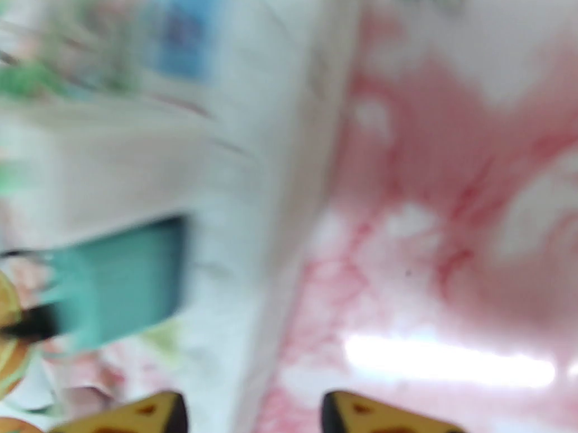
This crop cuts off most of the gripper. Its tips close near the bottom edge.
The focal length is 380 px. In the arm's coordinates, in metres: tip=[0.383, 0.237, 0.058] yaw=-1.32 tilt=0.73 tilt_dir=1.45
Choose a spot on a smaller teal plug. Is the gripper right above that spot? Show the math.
Smaller teal plug: pixel (126, 288)
Going straight down, the gripper lands at: (356, 335)
Offset right in the image ≈ -0.052 m
Offset up in the image ≈ 0.025 m
Image right, in the arm's axes = (cos(yaw), sin(yaw)) = (cos(-1.32), sin(-1.32)) = (0.248, -0.969)
Image up, in the arm's axes = (-sin(yaw), cos(yaw)) = (0.969, 0.248)
Move = offset right × image right + offset up × image up = -0.052 × (0.248, -0.969) + 0.025 × (0.969, 0.248) = (0.011, 0.057) m
Target = tip + move = (0.383, 0.237) + (0.011, 0.057) = (0.394, 0.294) m
Distance to move = √(0.011² + 0.057²) = 0.058 m
Lined up (within 0.02 m)? 0.058 ≥ 0.02, so no
